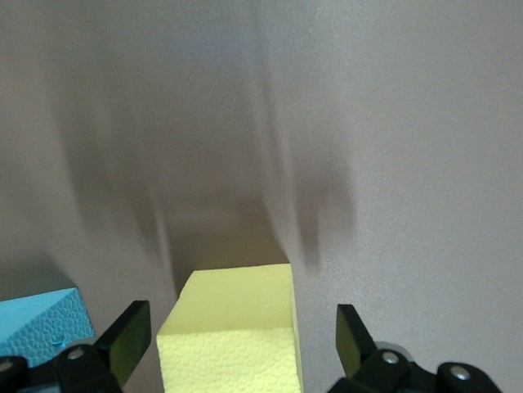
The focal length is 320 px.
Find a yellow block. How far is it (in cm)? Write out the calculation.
Pixel: (225, 339)
Edges: (157, 339), (295, 328)
Span in pixels = √((295 - 157)² + (339 - 328)²) = 138 px
True span ≈ 5.4 cm
Depth = focal length · true span / span in pixels = 320 · 5.4 / 138 = 12.5 cm
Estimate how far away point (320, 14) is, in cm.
15.8
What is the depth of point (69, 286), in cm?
20.0
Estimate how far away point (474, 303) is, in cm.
18.4
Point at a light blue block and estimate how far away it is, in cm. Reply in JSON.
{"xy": [38, 323], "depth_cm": 16.8}
